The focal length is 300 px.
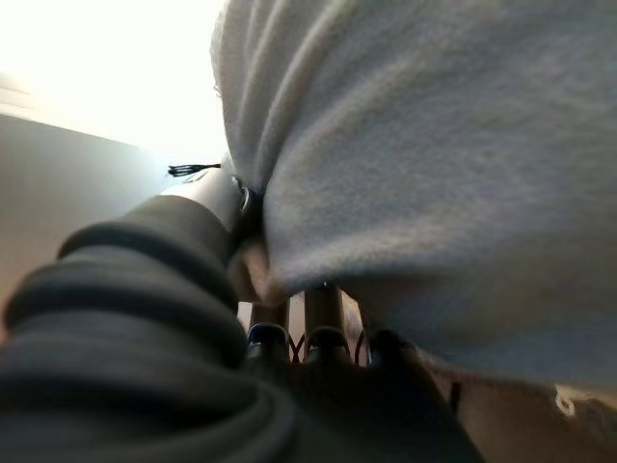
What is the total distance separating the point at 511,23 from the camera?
0.174 ft

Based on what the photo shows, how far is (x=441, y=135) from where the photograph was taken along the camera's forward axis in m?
0.062

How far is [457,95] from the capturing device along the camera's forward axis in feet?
0.194

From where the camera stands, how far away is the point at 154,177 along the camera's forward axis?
1074mm

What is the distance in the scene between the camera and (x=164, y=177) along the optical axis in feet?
3.544

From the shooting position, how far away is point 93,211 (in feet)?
3.340

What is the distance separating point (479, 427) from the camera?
841mm
